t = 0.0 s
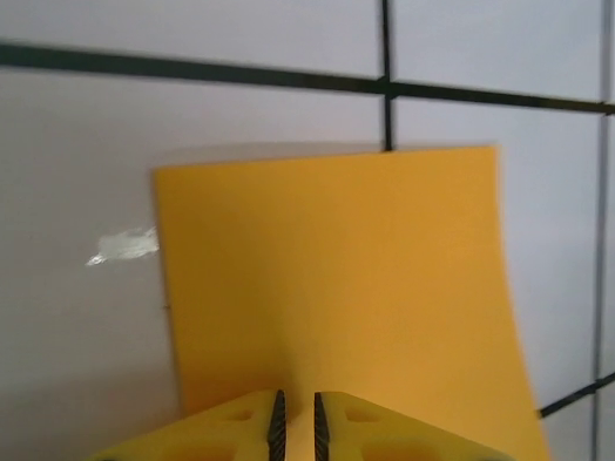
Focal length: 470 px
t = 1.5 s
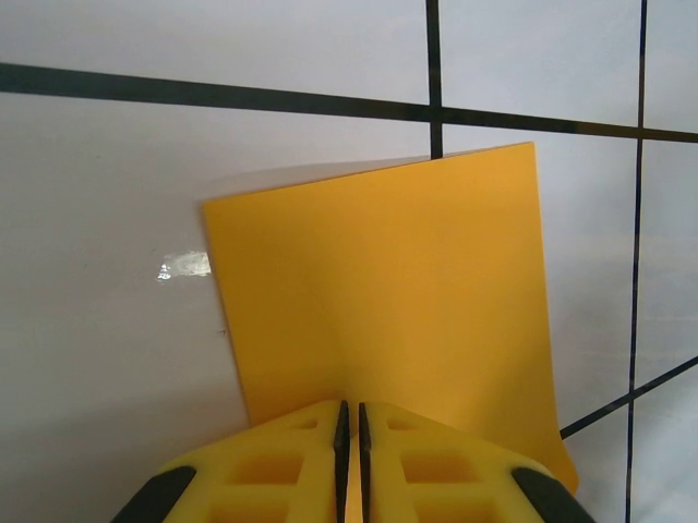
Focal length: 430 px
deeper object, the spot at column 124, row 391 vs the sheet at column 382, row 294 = sheet at column 382, row 294
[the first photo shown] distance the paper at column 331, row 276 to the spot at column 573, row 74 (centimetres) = 11.1
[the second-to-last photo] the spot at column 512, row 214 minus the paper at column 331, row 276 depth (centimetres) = 3.5
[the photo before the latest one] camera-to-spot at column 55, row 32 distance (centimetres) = 7.2
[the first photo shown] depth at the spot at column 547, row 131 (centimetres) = 14.5
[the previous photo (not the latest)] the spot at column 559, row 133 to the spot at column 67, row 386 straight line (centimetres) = 15.1
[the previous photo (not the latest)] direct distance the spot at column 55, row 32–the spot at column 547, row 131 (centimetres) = 13.5
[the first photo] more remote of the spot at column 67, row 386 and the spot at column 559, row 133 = spot at column 559, row 133
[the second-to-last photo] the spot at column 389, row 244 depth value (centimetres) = 11.2
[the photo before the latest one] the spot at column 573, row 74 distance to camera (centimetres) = 15.1
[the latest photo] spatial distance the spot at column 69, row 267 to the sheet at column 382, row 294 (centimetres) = 6.1
